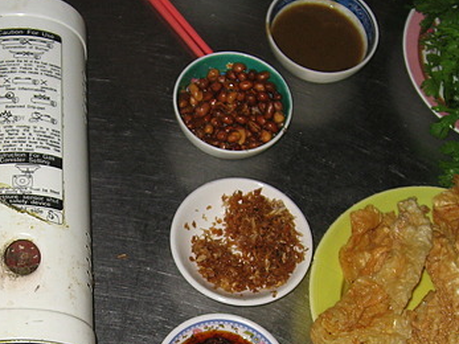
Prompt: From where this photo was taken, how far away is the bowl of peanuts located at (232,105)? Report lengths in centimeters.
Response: about 69.7 cm

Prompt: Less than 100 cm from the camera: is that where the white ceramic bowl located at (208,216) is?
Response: yes

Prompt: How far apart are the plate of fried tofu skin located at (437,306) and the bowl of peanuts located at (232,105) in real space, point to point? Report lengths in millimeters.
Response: about 203 mm

